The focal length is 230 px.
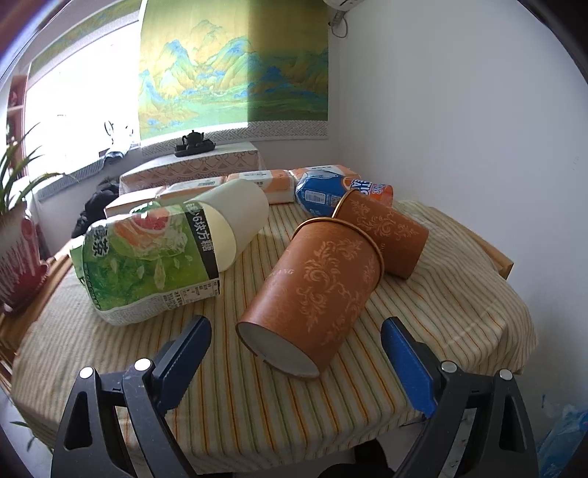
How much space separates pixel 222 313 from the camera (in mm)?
167

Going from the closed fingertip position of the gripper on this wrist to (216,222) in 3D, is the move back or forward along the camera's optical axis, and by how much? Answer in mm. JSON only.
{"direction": "forward", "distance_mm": 46}

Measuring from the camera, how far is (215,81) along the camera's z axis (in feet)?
3.909

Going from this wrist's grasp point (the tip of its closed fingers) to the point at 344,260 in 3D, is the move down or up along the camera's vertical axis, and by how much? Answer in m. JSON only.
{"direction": "up", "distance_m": 0.033}

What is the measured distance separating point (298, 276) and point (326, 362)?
4.7cm

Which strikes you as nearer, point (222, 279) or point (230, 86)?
point (222, 279)

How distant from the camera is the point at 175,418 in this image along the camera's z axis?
0.092 metres

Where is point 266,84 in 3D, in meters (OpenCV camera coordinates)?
(-0.204, -1.231, 1.300)

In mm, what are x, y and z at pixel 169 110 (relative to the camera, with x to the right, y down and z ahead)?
(-905, -1039, 1211)

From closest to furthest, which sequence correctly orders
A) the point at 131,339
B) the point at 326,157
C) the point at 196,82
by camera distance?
the point at 131,339
the point at 196,82
the point at 326,157

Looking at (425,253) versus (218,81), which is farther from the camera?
(218,81)

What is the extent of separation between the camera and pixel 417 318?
157 millimetres

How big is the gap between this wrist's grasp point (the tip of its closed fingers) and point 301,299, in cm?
2.8

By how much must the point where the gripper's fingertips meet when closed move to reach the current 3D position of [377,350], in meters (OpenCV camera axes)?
(0.055, 0.029, 0.008)

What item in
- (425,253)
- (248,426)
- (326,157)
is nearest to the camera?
(248,426)

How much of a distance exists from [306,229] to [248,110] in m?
1.643

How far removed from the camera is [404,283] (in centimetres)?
19.4

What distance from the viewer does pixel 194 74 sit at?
1.114 metres

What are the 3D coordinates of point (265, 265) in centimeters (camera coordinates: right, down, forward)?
(-3.0, 1.1, 22.3)

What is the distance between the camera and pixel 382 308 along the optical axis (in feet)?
0.560

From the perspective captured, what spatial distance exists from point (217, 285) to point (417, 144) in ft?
3.616

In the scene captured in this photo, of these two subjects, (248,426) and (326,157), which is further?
(326,157)

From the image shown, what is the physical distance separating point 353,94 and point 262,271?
160.1cm

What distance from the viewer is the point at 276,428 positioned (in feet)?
0.311

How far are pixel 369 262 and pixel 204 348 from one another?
0.342 feet

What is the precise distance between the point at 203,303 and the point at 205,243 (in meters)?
0.063

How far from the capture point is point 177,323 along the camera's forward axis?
15.5cm
